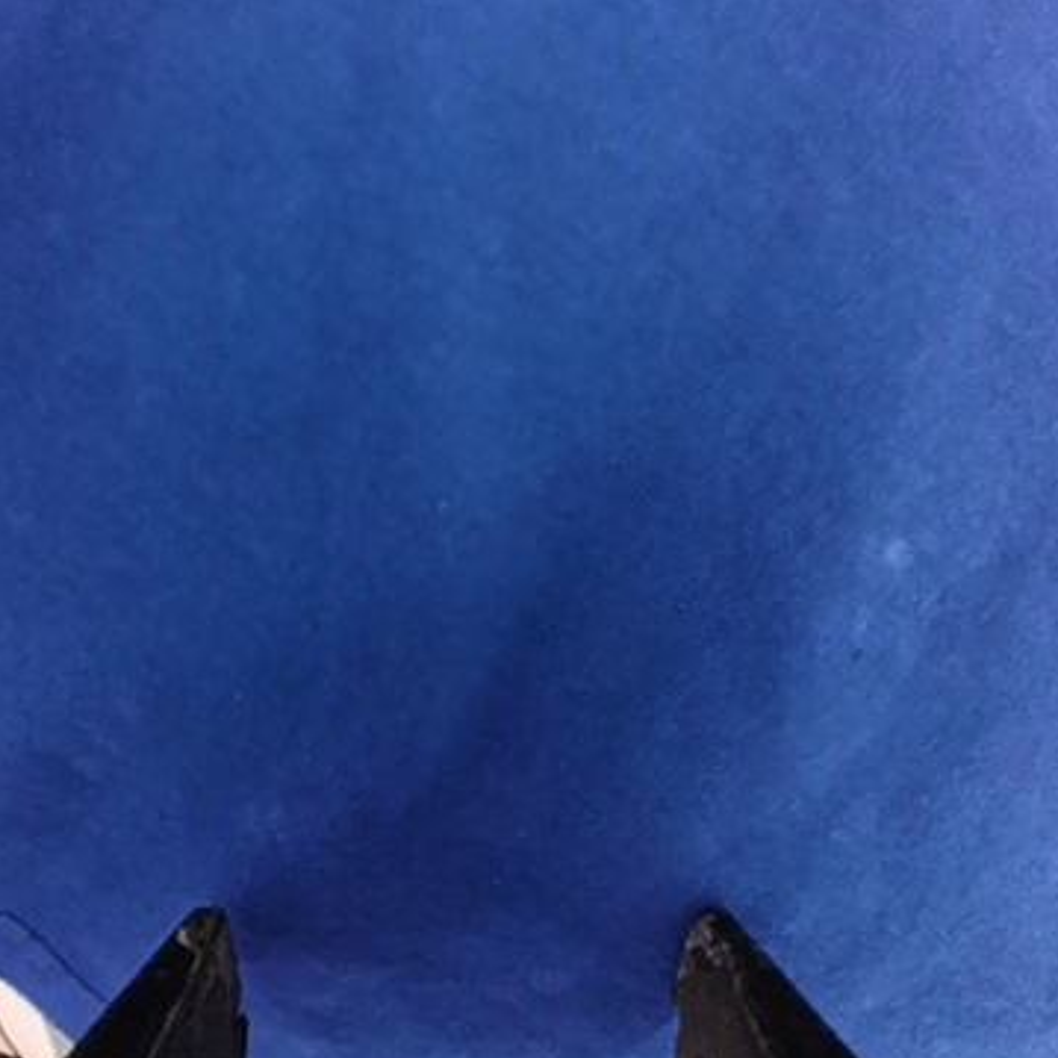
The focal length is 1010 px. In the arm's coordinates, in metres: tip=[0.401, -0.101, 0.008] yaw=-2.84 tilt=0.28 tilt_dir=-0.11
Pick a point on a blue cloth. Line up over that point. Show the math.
Blue cloth: pixel (461, 369)
Spot straight below the gripper: (472, 932)
Offset right in the picture ≈ -0.002 m
Offset up in the picture ≈ 0.059 m
Picture right, in the arm's axes = (cos(yaw), sin(yaw)) = (cos(-2.84), sin(-2.84)) = (-0.955, -0.297)
Picture up, in the arm's axes = (-sin(yaw), cos(yaw)) = (0.297, -0.955)
Move = offset right * picture right + offset up * picture up = -0.002 * (-0.955, -0.297) + 0.059 * (0.297, -0.955) = (0.019, -0.056) m
New position = tip + move = (0.401, -0.101) + (0.019, -0.056) = (0.420, -0.157) m
Distance to move = sqrt(0.019^2 + (-0.056)^2) = 0.059 m
Lined up to begin with (within 0.02 m)? 0.059 >= 0.02, so no
